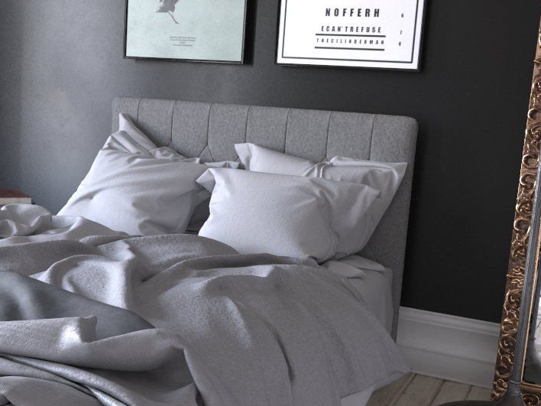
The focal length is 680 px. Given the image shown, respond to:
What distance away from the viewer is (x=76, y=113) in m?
4.27

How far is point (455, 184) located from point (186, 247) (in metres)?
1.43

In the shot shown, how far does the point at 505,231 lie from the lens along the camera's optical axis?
10.6ft

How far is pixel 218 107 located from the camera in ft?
12.1

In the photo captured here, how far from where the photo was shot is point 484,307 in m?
3.30

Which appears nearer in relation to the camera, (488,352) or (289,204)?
(289,204)

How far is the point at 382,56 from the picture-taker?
11.1 ft

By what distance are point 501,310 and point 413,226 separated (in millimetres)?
599

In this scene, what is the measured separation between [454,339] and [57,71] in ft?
9.40

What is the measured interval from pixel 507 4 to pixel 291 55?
1.10 metres

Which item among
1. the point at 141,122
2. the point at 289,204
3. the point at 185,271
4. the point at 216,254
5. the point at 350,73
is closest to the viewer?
the point at 185,271

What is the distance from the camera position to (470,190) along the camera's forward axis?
3.29 m

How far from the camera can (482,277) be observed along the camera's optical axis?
10.8ft

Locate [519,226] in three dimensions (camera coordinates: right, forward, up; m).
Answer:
(1.14, 3.06, -0.11)

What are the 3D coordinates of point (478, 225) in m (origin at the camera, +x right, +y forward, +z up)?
(1.02, 3.28, -0.11)

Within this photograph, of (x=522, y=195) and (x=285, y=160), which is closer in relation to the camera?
(x=522, y=195)

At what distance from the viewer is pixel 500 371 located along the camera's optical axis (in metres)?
3.09

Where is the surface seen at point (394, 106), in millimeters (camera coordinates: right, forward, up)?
(629, 3416, 488)

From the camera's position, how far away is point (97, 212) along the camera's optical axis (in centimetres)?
326

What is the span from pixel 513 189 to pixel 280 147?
46.4 inches

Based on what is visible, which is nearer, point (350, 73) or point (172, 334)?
point (172, 334)

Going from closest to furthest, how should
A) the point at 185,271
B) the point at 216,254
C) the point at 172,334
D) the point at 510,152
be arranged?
the point at 172,334, the point at 185,271, the point at 216,254, the point at 510,152

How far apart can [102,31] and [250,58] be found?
101 cm
